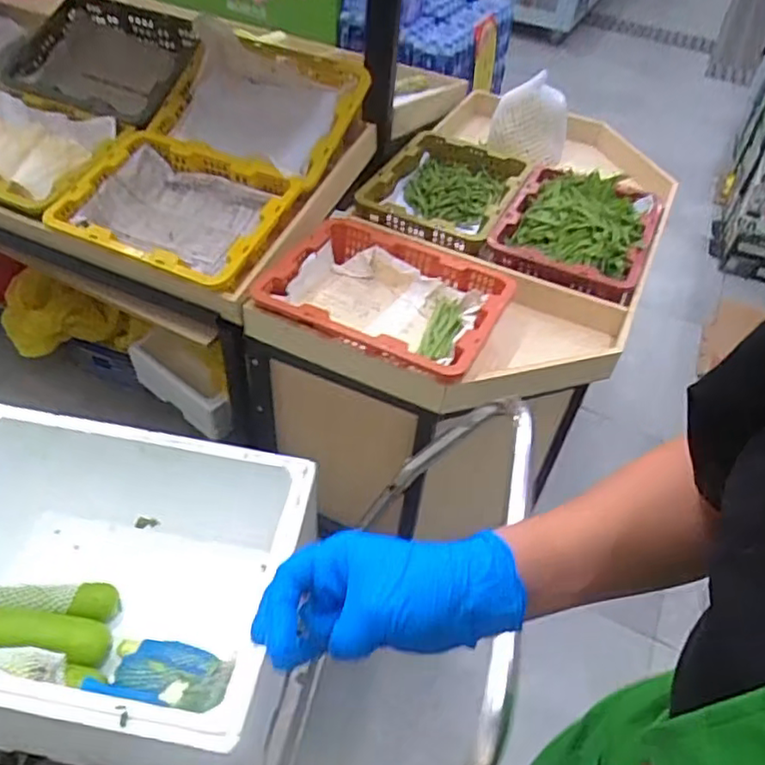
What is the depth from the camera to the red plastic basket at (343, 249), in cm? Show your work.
Edges: (285, 257), (490, 335)
Actual span across the line of sight ≈ 39.4 cm
Span in the image = √((490 − 285)² + (335 − 257)²) = 219 px
Focal length ≈ 630 px
Distance = focal length × actual span / span in the image = 630 × 39.4 / 219 = 113.3 cm
